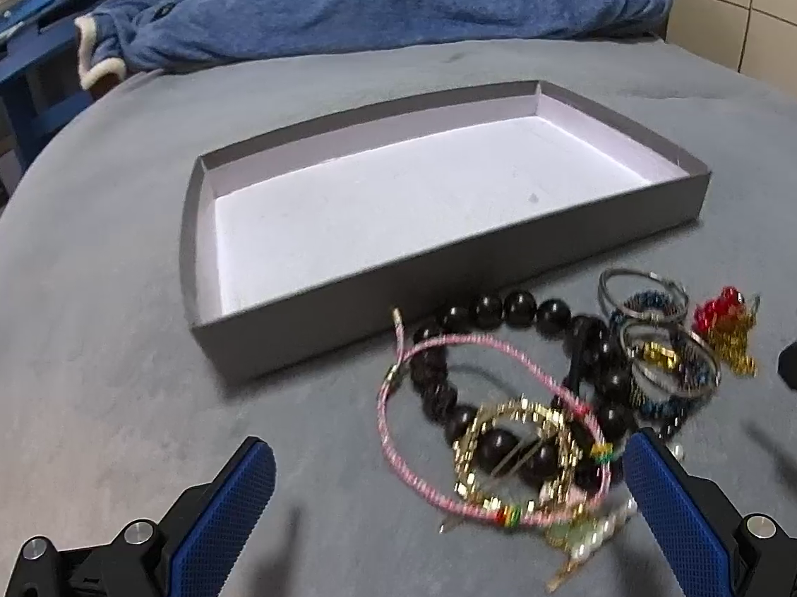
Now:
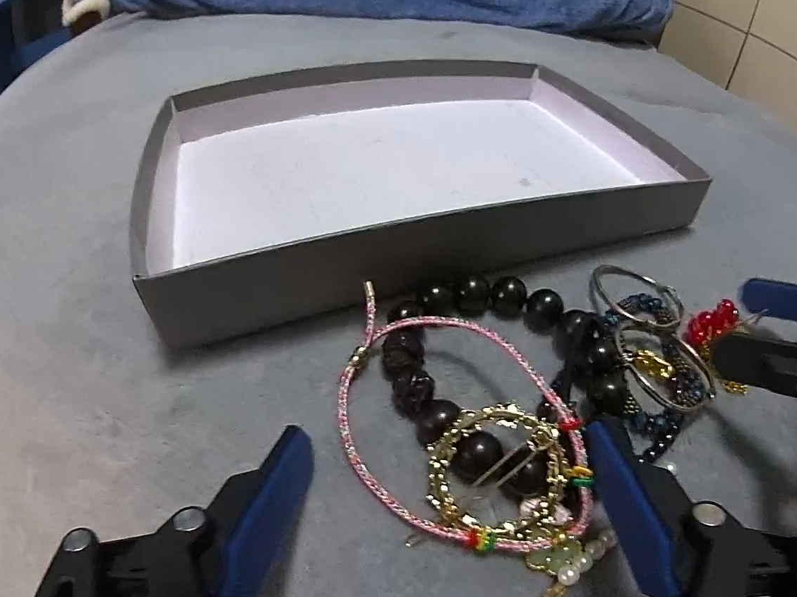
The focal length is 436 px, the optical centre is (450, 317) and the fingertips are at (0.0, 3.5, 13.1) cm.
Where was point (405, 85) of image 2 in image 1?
[417, 118]
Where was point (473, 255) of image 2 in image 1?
[487, 273]
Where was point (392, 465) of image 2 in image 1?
[423, 462]
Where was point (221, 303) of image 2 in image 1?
[268, 339]
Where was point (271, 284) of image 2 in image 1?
[311, 319]
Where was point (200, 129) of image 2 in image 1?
[232, 183]
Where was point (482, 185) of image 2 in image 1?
[493, 207]
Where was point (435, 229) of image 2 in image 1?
[452, 255]
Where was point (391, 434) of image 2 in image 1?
[422, 436]
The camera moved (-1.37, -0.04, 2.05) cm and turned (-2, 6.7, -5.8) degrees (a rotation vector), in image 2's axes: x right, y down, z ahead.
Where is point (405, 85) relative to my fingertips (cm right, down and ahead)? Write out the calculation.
In image 1: (417, 118)
Lens distortion: too large to triangulate
Depth ≈ 28.6 cm
Right of the camera ≈ -3.3 cm
Down from the camera ≈ -17.0 cm
Offset = (right, down, depth) - fingertips = (-3.3, -17.0, 28.6) - (0.0, 3.5, 13.1) = (-3.3, -20.5, 15.5) cm
Is that point where the fingertips would close? no
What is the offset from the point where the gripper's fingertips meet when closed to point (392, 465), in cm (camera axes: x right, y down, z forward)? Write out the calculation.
In image 1: (423, 462)
Lens distortion: small
Without the rotation = (423, 462) rotated by (2, -6.7, 5.8) degrees = (358, 441)
Parallax in x = 358 - 392 = -34 px
Pixels from centre = 358 - 450 = -92 px
Depth = (focal length * move right - pixels from centre * move ahead) / parallax = (436 * (-1.37) - (-92) * 2.05) / (-34) = (-597.32 - (-188.6)) / (-34) = -408.72 / (-34) = 12.0 cm
Right of the camera ≈ -1.7 cm
Down from the camera ≈ 4.3 cm
Offset = (right, down, depth) - fingertips = (-1.7, 4.3, 12.0) - (0.0, 3.5, 13.1) = (-1.7, 0.8, -1.1) cm
Is that point where the fingertips would close? yes
